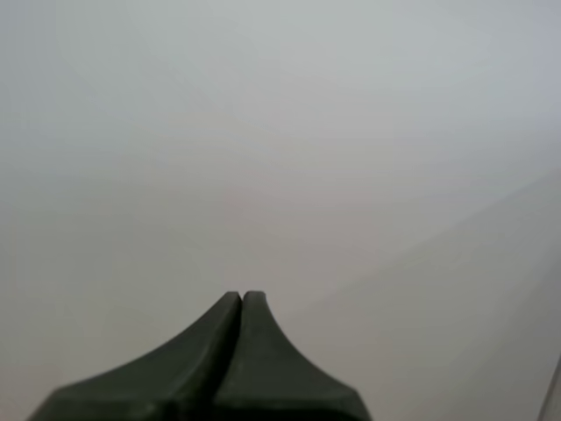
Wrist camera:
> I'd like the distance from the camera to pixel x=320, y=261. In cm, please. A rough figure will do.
45 centimetres
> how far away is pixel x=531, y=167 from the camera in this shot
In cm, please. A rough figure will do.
41 centimetres
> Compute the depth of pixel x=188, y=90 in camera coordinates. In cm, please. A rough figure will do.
39 centimetres
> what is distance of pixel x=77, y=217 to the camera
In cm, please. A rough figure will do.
44 centimetres
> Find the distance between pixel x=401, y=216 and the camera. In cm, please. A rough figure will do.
43 centimetres
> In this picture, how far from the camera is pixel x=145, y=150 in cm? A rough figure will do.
41 centimetres
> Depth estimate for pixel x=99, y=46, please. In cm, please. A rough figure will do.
38 centimetres
